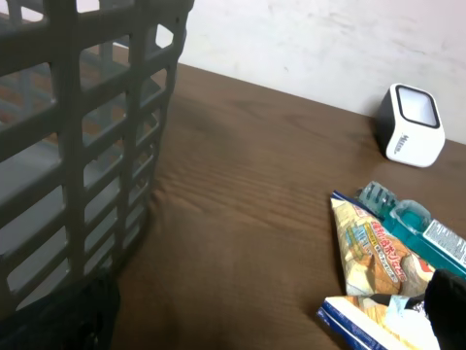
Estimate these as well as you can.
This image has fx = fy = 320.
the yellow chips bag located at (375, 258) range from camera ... 27.4 centimeters
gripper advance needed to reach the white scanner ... 38.9 centimeters
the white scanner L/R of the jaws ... right
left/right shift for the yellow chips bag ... right by 9.1 centimeters
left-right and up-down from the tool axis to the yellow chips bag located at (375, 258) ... right by 9.1 centimeters, then down by 11.3 centimeters
